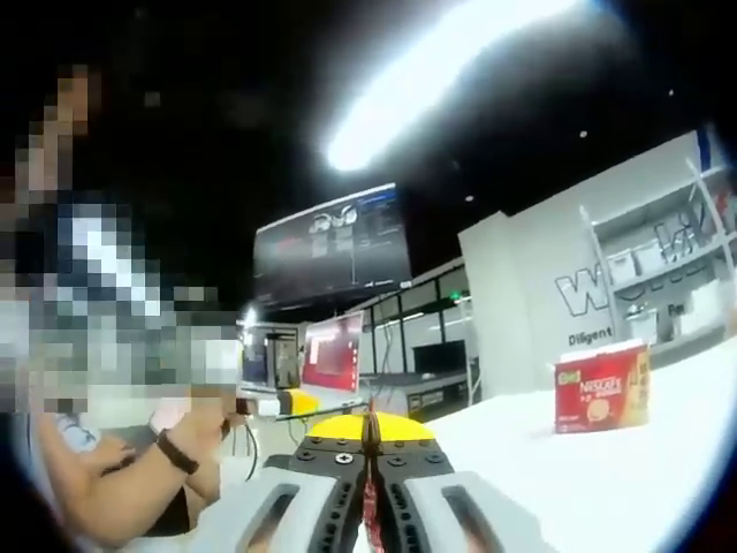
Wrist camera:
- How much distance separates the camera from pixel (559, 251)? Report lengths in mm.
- Approx. 2040 millimetres
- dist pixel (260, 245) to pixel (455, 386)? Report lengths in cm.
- Approx. 243.1 centimetres
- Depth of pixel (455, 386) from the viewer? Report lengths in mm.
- Approx. 2492 millimetres
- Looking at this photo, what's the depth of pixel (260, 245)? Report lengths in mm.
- Approx. 886 millimetres
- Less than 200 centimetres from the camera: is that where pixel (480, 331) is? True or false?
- False
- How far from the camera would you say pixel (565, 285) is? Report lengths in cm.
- Approx. 196.6 centimetres
